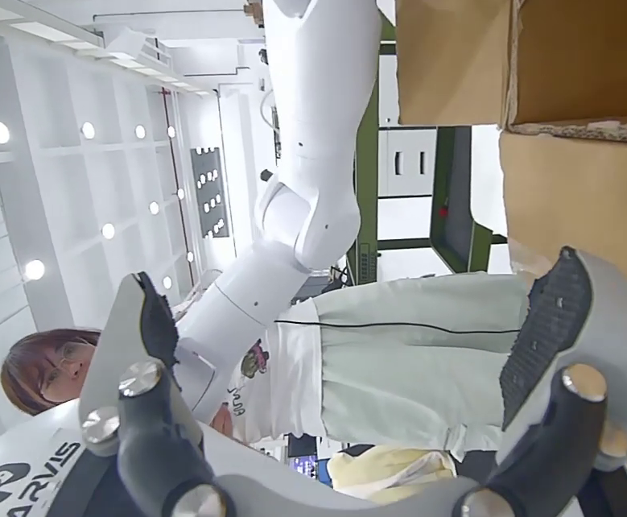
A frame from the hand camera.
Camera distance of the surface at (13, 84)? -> 455.0 cm
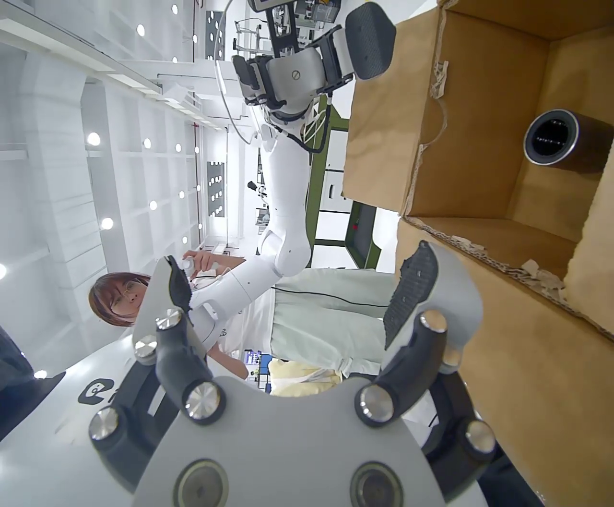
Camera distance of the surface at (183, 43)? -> 554.1 cm
